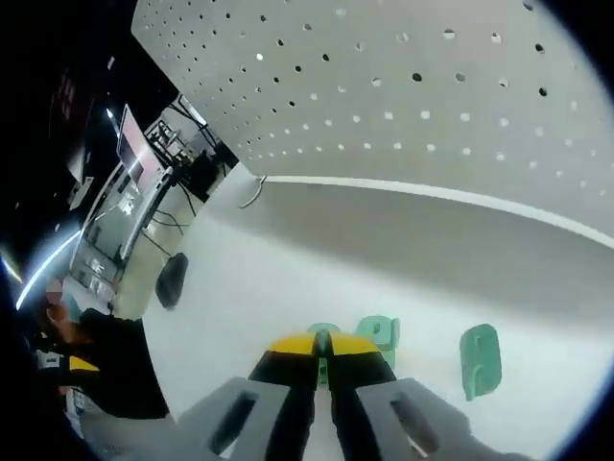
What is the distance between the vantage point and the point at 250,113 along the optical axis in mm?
174

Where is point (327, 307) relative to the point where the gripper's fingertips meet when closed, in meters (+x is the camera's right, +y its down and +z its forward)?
(-0.006, -0.001, 0.018)

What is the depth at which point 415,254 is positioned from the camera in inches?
5.36

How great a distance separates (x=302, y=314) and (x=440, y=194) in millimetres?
152

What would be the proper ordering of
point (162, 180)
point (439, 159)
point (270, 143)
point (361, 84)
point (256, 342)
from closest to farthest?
point (361, 84) → point (439, 159) → point (256, 342) → point (270, 143) → point (162, 180)

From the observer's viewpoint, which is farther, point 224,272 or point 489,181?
point 224,272

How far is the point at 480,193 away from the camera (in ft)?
0.40

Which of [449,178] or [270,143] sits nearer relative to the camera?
[449,178]

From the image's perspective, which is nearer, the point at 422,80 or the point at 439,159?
the point at 422,80

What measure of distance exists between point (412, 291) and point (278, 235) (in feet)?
0.48

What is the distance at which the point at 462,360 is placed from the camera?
0.268 feet

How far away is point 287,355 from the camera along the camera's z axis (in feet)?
0.26

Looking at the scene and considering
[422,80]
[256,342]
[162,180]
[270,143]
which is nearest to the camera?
[422,80]

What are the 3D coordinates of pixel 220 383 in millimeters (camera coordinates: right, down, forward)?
(-99, 145, 142)

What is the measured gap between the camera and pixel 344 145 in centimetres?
16.2

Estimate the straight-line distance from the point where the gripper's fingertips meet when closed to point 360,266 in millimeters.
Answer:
45

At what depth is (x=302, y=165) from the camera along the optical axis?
22.0 cm

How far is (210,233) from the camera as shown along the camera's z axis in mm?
303

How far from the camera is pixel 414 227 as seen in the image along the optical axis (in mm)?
148

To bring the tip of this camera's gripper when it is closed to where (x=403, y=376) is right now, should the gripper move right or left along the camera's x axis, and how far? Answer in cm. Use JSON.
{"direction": "right", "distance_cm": 3.9}

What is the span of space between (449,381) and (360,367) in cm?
6.6

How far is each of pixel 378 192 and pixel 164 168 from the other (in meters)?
0.51

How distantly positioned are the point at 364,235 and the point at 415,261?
0.162 ft

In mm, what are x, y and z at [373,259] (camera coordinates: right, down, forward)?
(40, 18, 150)

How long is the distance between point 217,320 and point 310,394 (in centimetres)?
17.4

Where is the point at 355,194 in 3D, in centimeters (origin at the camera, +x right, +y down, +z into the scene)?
(3.5, -4.1, 19.6)

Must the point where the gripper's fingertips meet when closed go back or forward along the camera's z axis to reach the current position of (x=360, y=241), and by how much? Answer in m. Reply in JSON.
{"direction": "forward", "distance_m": 0.037}
